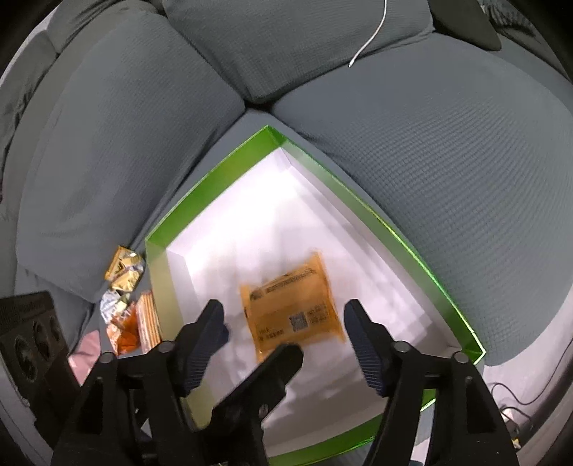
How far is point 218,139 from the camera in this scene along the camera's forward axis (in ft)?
1.283

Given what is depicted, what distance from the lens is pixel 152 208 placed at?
385mm

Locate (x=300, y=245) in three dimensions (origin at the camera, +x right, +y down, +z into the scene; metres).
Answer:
(0.016, 0.002, 0.218)

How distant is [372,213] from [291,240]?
10.1 cm

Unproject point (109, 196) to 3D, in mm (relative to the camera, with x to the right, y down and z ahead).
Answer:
(-325, -88, 310)

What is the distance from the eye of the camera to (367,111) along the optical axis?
265 mm

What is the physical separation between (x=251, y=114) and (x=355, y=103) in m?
0.213

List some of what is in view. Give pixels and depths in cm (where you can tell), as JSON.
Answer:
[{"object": "orange snack packet", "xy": [292, 305], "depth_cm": 16.9}, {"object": "grey sofa", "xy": [448, 161], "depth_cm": 19.0}, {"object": "green-rimmed box", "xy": [412, 247]}]

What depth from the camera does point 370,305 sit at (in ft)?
0.553

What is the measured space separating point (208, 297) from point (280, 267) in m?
0.097

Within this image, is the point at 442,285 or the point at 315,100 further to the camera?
the point at 315,100

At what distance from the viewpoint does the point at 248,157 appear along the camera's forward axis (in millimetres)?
228

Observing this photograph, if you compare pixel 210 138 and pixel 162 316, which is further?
pixel 210 138

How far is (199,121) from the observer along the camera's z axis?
338 millimetres

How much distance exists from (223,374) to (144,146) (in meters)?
0.369

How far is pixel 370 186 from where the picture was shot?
232 mm

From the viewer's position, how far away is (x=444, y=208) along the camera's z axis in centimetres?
18.1
